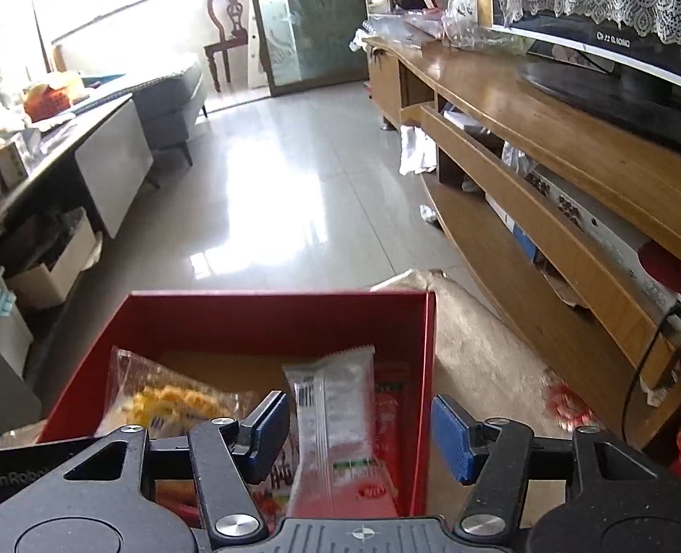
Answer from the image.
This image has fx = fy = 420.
Q: Give me the depth of the surface at x=292, y=231. In millimeters, please. Just the number.
A: 1061
Q: Give the depth of the surface at x=492, y=164 relative to the camera. In millimeters, please. Just the number.
A: 537
Q: Which sits closer to the camera, the surface at x=346, y=54 or the surface at x=307, y=147, in this frame?
A: surface at x=307, y=147
Q: What depth would a depth sensor at the camera report for the surface at x=199, y=179, in millimeters? Just the number.
A: 1465
Q: What's the distance from my viewpoint to the surface at x=619, y=135, in millimeters? Just the number.
A: 406
Q: How far apart are the surface at x=292, y=231 and the surface at x=346, y=54 in real space, point to point, in millimeters? Just the number.
A: 1900
Q: Depth estimate for the surface at x=434, y=119, please. In millimeters, please. Just the number.
A: 725
